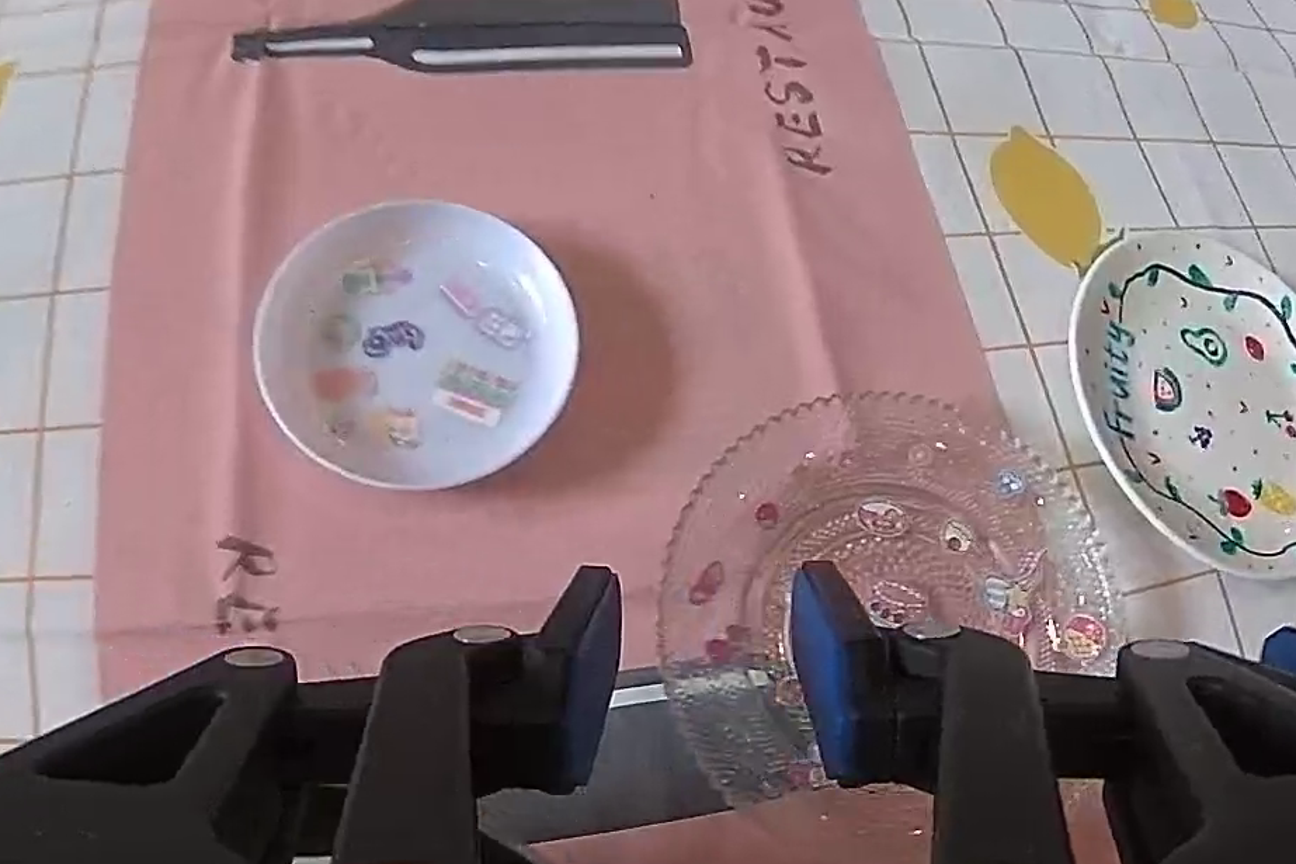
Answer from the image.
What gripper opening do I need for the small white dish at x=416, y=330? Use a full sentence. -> The real width of the small white dish at x=416, y=330 is roughly 97 mm.
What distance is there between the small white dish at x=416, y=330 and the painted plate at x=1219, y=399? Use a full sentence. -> The distance from the small white dish at x=416, y=330 to the painted plate at x=1219, y=399 is 289 mm.
